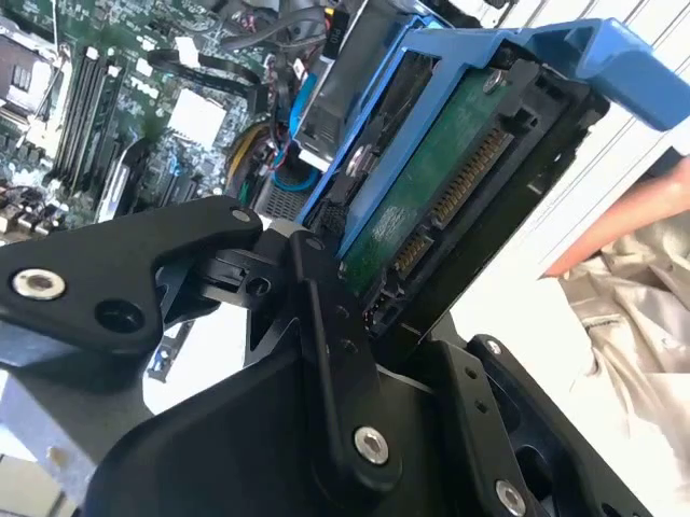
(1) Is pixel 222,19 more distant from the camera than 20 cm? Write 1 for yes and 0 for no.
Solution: 1
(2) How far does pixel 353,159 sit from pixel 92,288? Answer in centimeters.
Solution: About 10.2 cm, straight-line.
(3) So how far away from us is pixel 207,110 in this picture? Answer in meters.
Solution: Roughly 0.408 m from the viewpoint.
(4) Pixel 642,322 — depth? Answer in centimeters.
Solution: It's 59.3 cm away.
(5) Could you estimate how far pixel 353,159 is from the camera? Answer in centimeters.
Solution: 15.1 cm.
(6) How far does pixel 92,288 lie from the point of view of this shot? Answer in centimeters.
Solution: 6.7 cm, roughly.
